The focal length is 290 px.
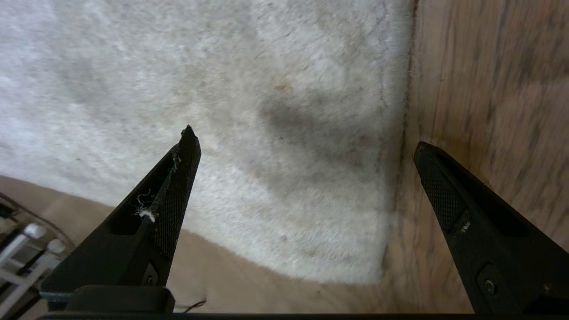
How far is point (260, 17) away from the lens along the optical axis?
13.0cm
